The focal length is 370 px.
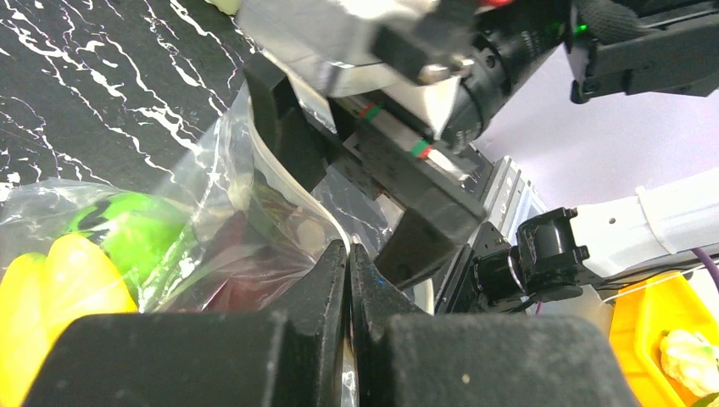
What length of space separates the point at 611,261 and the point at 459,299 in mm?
167

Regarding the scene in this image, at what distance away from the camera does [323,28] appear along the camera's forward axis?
82mm

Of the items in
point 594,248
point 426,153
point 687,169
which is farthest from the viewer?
point 687,169

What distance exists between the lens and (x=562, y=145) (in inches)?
24.79

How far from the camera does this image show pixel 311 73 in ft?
0.29

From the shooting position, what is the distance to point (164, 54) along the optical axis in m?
0.36

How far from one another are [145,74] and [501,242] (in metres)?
0.50

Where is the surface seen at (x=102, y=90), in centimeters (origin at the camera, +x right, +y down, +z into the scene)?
(-21.3, -9.9, 30.7)

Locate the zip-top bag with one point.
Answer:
(228, 161)

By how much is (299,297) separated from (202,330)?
0.184ft

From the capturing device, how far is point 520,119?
634 millimetres

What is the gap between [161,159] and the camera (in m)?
0.31

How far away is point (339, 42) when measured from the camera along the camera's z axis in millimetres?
81

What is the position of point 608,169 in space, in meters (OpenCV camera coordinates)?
(0.436, -0.065, 0.619)

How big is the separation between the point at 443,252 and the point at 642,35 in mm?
119

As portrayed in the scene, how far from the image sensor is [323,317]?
0.243 feet

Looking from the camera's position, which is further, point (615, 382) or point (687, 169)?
point (687, 169)

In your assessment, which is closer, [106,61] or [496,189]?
[106,61]
